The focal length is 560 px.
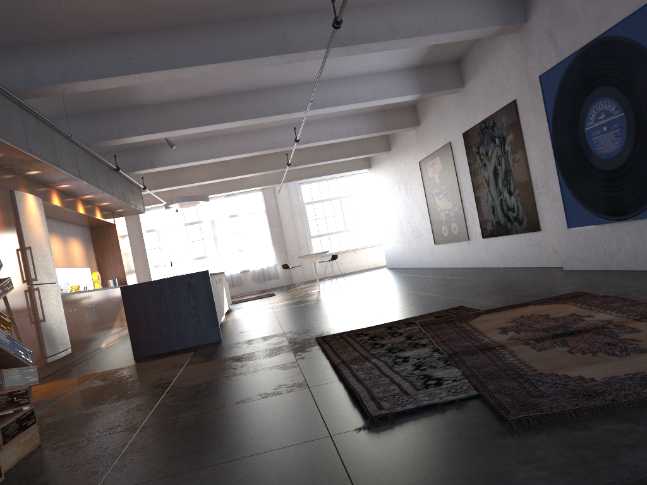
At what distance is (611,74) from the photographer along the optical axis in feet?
20.4

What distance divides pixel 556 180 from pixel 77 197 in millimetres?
8048

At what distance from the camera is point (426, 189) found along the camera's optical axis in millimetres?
13840

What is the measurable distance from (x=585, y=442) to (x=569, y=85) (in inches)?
236

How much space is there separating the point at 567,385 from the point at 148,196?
17.1 m

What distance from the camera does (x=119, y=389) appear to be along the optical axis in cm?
519

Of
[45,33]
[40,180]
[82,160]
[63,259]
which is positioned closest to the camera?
[45,33]

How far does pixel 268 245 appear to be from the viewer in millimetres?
21118

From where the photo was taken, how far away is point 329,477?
2200 millimetres

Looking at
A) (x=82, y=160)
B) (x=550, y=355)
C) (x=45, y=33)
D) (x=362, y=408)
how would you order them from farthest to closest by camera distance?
(x=82, y=160) > (x=45, y=33) > (x=550, y=355) > (x=362, y=408)

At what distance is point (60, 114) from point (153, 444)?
7.86 metres

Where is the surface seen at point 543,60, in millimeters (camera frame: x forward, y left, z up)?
(7467, -2618, 2596)

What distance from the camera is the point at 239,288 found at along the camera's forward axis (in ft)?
68.8

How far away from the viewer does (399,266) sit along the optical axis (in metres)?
17.8

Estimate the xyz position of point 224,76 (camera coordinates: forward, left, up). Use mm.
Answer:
(8956, 1967, 2851)

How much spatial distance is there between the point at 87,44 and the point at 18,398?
483cm

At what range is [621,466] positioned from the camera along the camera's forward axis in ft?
5.99

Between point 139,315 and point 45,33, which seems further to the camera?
point 139,315

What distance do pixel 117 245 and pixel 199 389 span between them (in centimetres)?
909

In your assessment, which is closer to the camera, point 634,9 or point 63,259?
point 634,9

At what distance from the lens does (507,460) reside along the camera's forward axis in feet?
6.68

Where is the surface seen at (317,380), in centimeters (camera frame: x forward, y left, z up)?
(395, 21, -89)

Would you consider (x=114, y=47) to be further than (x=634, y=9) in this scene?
Yes
